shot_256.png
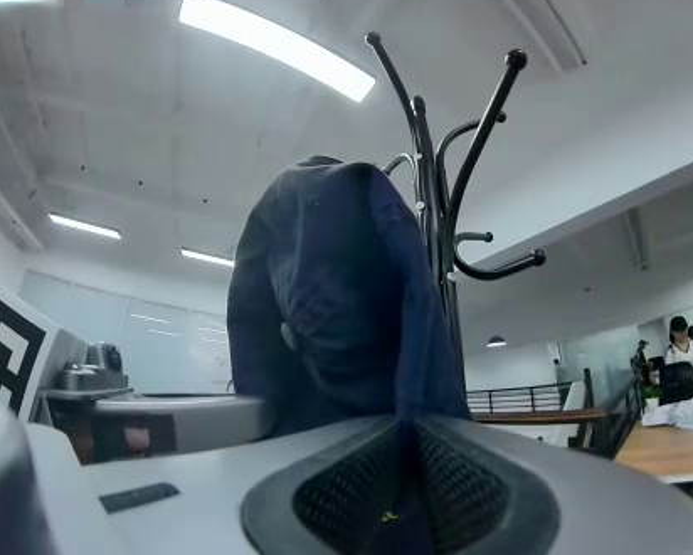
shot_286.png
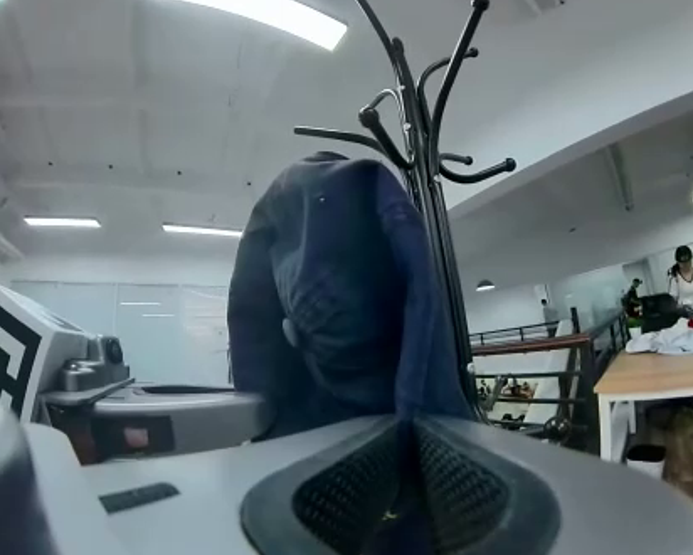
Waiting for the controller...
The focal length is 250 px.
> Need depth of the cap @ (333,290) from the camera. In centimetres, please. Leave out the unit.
13
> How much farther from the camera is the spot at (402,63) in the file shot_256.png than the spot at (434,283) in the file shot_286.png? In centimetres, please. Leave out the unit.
167
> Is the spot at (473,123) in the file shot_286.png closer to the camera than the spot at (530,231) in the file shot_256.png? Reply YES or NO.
NO
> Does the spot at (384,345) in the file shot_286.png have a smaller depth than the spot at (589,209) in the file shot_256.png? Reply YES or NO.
YES
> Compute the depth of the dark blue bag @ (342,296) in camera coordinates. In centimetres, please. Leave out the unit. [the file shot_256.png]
13
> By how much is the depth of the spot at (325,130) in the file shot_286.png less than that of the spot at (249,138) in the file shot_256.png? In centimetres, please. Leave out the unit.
216
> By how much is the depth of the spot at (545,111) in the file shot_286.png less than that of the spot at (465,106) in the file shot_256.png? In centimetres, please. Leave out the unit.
72
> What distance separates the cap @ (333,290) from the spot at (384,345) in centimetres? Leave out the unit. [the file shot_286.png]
4
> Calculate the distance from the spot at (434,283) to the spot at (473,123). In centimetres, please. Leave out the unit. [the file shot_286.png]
233
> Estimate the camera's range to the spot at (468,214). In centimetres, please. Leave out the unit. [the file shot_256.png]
204
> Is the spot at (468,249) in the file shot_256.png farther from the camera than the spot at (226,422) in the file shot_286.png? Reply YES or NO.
YES
